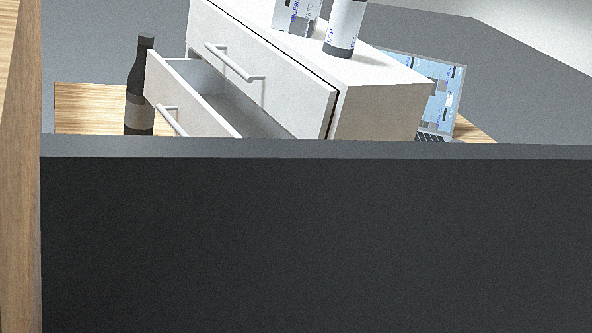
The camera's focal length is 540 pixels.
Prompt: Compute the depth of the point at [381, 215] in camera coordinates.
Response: Estimated at 12.4 inches.

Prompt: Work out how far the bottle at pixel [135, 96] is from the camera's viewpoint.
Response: Somewhere near 42.0 inches.

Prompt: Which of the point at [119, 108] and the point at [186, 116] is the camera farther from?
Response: The point at [119, 108], it's more distant.

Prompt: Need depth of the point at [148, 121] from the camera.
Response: About 43.5 inches.

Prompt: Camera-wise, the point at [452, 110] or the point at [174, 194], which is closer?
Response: Pretty sure it's the point at [174, 194].

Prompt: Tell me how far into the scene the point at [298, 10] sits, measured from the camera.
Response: The depth is 32.7 inches.

